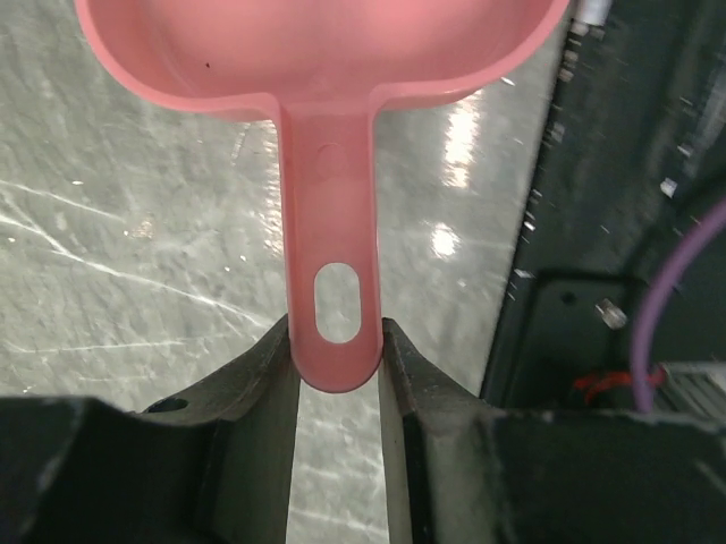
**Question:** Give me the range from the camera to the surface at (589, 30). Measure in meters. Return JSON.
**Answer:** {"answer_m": 0.168}

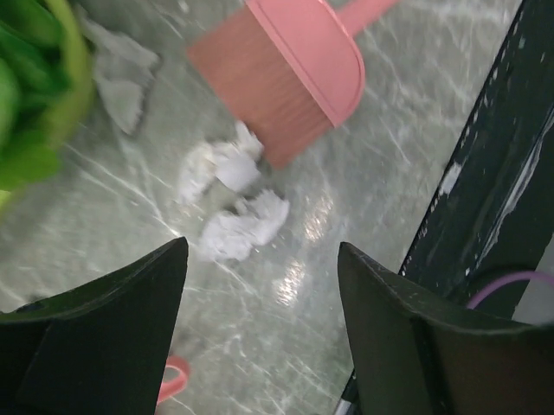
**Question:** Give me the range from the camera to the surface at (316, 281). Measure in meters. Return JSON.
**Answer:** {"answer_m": 0.311}

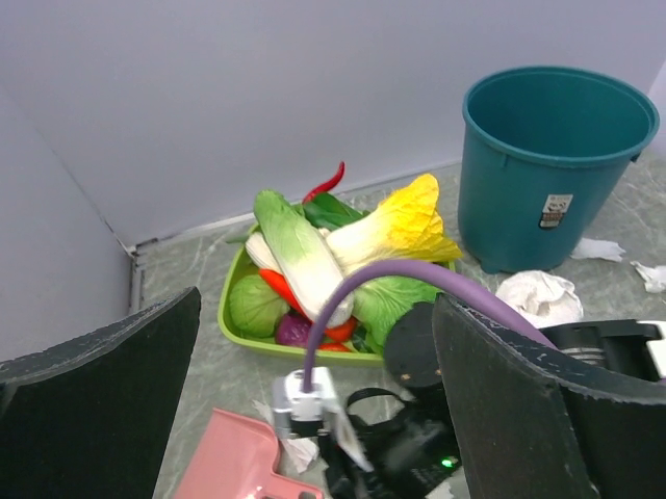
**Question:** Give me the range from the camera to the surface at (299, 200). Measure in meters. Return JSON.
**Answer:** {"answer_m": 0.899}

